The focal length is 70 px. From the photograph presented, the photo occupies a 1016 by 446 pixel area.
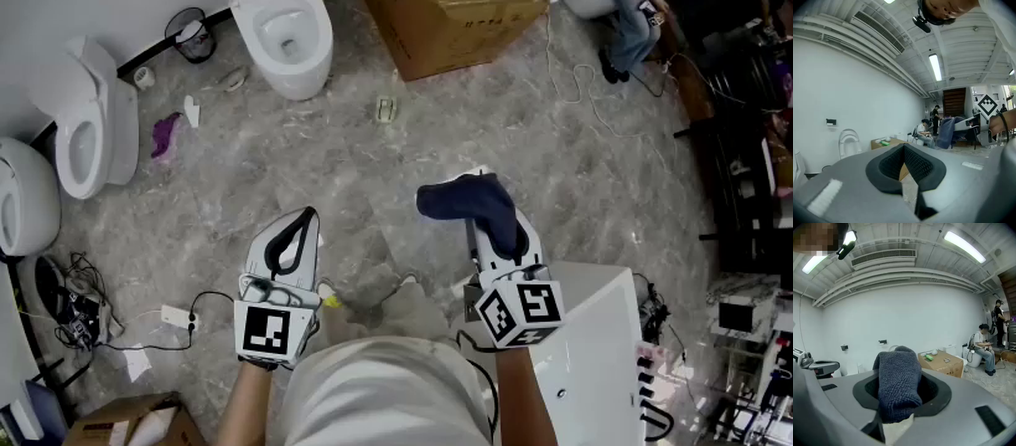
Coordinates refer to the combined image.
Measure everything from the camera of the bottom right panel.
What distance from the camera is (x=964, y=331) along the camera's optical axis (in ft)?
5.492

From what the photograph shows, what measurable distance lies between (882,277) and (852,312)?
113.5cm

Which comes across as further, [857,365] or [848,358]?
[848,358]

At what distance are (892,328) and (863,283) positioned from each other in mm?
1251

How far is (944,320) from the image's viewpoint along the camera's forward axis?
160.3 cm

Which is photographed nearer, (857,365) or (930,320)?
(857,365)

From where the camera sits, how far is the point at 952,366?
2.572 ft

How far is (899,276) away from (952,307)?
165.9 centimetres

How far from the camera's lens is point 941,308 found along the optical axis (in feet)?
5.221

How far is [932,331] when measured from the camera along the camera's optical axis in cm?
158.1

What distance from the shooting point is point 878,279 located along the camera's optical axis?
1140 mm

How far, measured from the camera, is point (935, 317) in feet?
5.183

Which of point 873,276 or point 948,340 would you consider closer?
point 873,276

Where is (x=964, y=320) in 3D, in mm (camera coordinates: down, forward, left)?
(-449, 1664, -1883)

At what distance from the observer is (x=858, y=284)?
107.9 cm

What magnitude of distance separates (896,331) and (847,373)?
197.4 cm

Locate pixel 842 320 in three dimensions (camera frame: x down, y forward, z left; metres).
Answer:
(-0.407, 1.380, 1.718)
